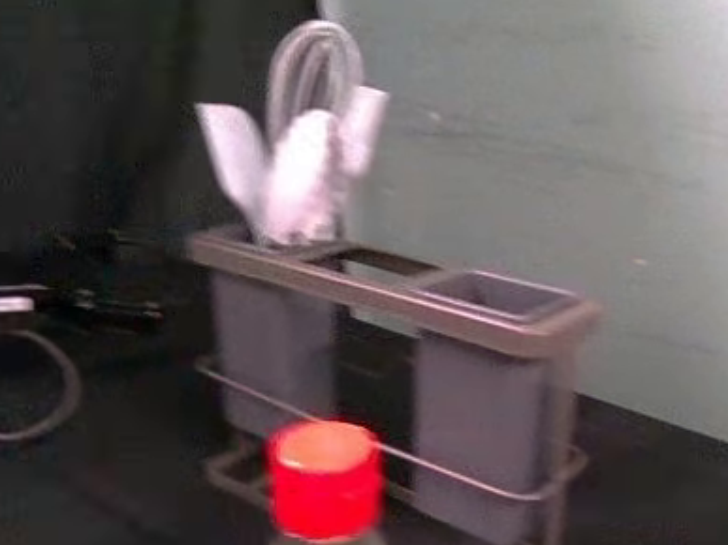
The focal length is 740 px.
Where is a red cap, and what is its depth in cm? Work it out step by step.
Pixel: (326, 467)
Opposite edges: (326, 421), (326, 538)
Size in the image = 538 - 421 = 117 px
Physical size ≈ 3.5 cm
Depth = focal length · physical size / size in the image = 740 · 3.5 / 117 = 22.1 cm
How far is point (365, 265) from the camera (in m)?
0.42
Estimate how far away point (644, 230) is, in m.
0.86
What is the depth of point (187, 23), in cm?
94.8
